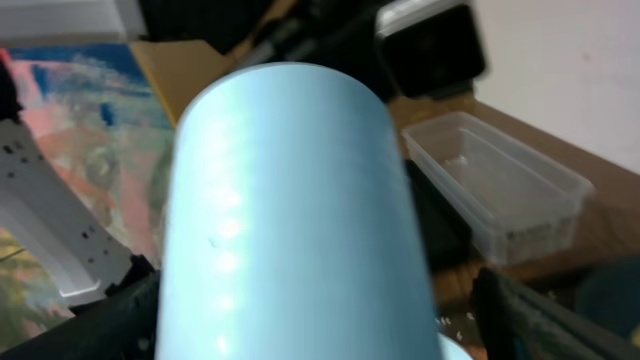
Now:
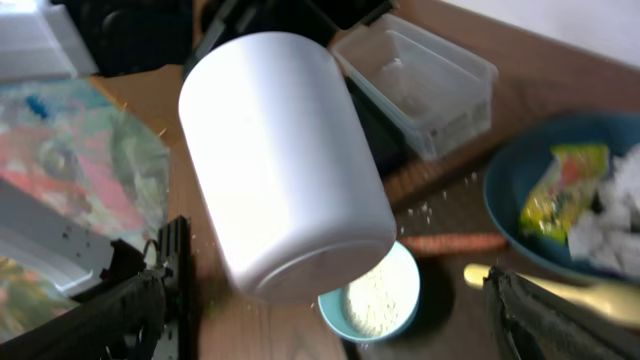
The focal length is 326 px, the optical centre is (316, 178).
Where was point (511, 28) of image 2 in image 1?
[589, 155]
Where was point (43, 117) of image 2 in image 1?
[108, 124]
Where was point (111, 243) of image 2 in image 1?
[131, 257]
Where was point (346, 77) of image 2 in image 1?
[407, 159]
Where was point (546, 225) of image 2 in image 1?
out of view
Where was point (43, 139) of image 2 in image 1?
[98, 144]
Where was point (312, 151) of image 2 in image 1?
moved
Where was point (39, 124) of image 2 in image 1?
[101, 129]
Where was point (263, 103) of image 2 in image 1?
moved
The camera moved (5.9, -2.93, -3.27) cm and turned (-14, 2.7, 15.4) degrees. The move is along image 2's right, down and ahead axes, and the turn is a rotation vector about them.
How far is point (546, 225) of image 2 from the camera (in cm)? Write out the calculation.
Same point in image 1: out of view, so can't triangulate
Estimated depth ~ 34.1 cm
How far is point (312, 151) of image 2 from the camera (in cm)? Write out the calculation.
Same point in image 1: it moved, so can't triangulate
Estimated depth ~ 12.0 cm
